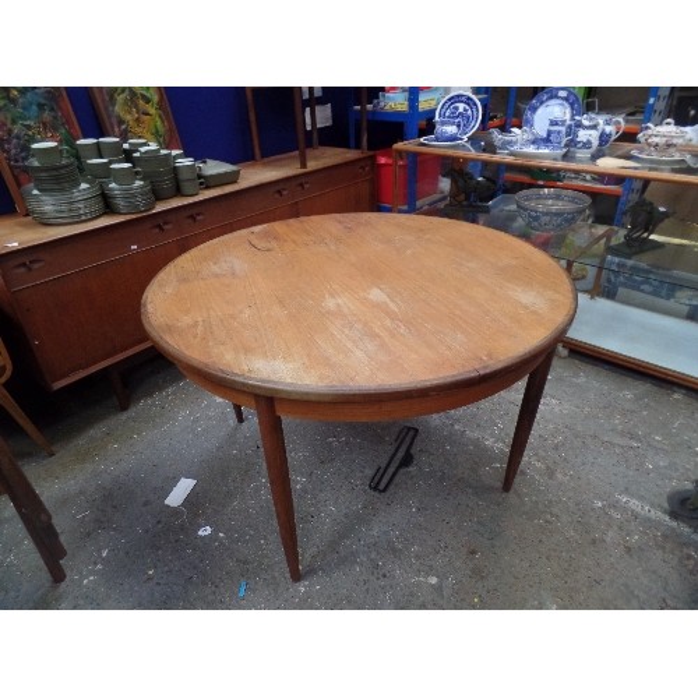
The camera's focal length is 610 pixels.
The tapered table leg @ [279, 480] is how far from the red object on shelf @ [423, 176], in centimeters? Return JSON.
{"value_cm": 223.1}
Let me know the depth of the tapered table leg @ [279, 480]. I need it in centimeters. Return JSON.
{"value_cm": 161.4}
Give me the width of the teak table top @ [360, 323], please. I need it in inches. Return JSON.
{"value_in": 44.4}
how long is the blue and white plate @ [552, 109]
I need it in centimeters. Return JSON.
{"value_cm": 25.5}
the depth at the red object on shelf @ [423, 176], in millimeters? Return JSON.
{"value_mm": 3333}
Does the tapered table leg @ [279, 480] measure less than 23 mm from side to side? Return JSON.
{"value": false}
